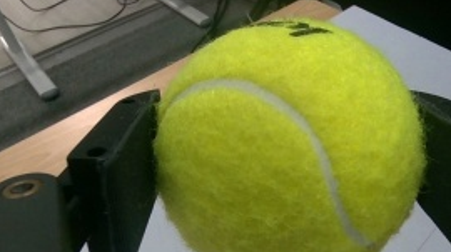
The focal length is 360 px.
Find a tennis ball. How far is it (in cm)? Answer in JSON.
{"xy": [289, 142], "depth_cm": 7.6}
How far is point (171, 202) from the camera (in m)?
0.094
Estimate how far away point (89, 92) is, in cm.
148.8
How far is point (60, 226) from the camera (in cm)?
6.4
